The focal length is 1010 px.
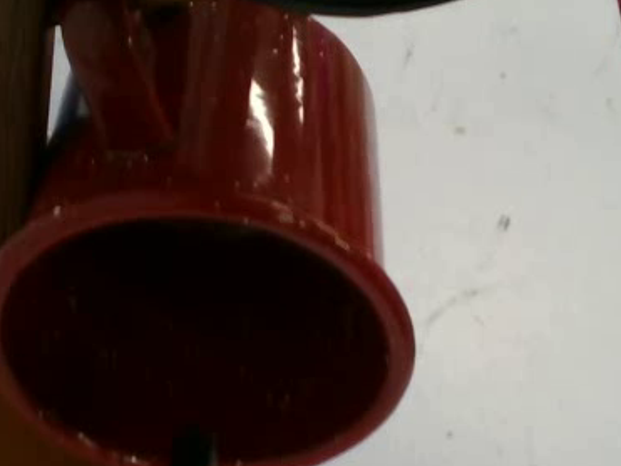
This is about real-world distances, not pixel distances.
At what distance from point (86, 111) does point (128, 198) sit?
37 mm

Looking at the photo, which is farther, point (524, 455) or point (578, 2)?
point (578, 2)

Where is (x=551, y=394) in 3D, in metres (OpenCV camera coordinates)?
(0.084, 0.057, 0.358)

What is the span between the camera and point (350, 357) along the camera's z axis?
9.82 inches

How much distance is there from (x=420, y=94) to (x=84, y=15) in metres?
0.259

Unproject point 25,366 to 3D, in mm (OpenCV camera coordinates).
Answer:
(-70, 33, 246)

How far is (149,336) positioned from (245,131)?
0.090 m

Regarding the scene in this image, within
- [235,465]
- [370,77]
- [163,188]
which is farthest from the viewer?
[370,77]

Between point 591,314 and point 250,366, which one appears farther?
point 591,314

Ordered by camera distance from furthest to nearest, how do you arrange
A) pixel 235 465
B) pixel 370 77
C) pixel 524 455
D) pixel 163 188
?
pixel 370 77
pixel 524 455
pixel 235 465
pixel 163 188

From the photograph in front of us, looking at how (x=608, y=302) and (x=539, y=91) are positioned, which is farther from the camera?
(x=539, y=91)

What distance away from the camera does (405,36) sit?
468 millimetres

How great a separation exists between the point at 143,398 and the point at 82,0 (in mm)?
113

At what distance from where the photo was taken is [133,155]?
0.692 ft

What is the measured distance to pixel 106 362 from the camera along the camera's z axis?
274 mm

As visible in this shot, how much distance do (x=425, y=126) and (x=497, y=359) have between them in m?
0.115

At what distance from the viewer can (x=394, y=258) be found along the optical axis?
1.250ft

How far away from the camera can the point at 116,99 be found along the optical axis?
207 mm

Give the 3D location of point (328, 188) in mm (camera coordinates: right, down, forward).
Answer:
(4, -10, 222)

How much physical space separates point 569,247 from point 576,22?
149 millimetres

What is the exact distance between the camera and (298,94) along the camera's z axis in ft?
0.785

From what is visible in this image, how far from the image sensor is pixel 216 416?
0.269 meters

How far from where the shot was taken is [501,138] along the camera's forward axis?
439 millimetres
